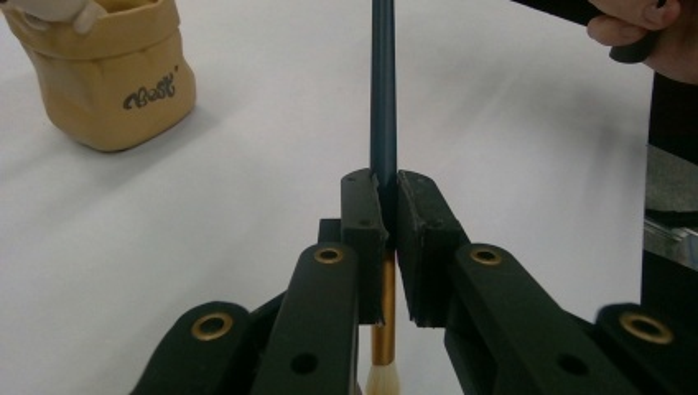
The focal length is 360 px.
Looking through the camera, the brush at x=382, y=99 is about eleven centimetres away.
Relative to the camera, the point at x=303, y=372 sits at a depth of five centimetres.
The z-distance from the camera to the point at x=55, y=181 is twenty centimetres.
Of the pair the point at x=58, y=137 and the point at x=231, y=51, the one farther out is the point at x=231, y=51.
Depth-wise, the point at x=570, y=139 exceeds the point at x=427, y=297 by twenty centimetres.
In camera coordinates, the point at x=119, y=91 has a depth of nineteen centimetres.
